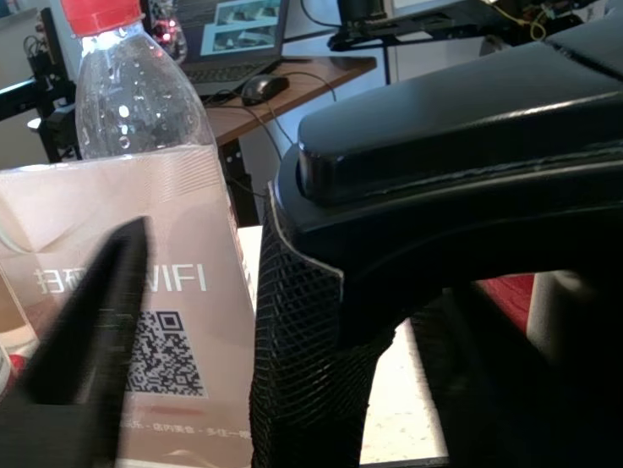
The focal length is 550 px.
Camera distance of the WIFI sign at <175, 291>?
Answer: Approximately 192mm
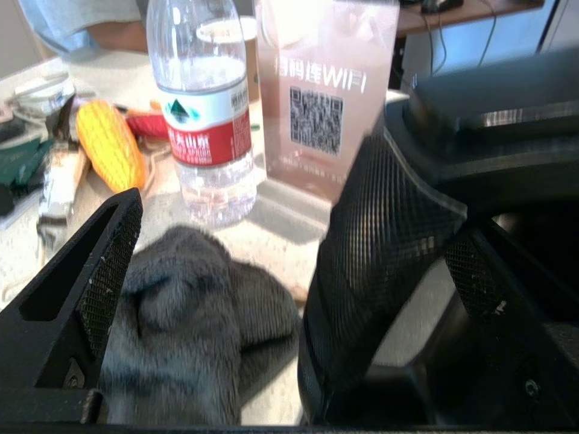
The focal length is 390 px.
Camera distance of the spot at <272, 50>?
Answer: Approximately 277mm
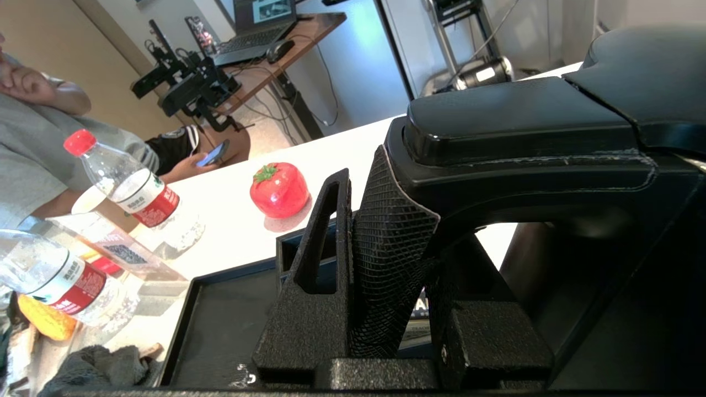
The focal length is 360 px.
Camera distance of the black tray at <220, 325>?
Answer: Approximately 417mm
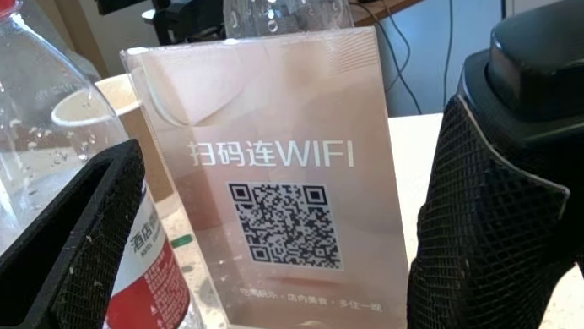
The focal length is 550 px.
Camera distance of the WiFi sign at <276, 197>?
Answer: Approximately 227mm
